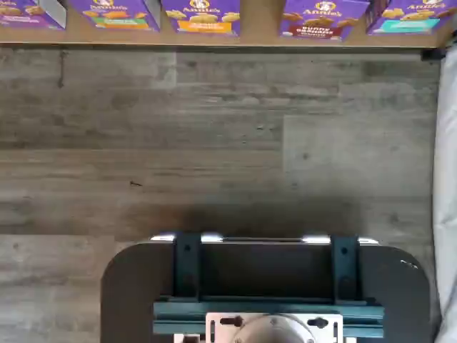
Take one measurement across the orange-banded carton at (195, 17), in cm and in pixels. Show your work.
True size ≈ 13.4 cm
Opposite edges: (169, 17), (239, 17)
Size in pixels = 239 - 169 = 70 px
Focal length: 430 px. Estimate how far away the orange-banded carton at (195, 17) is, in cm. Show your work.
Distance from the camera = focal length × true size / size in pixels = 430 × 13.4 / 70 = 82.3 cm
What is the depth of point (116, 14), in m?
0.83
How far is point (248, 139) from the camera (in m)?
0.99
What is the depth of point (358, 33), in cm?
92.2
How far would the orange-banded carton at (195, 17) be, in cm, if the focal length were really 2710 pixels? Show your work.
Distance from the camera = focal length × true size / size in pixels = 2710 × 13.4 / 70 = 518.8 cm
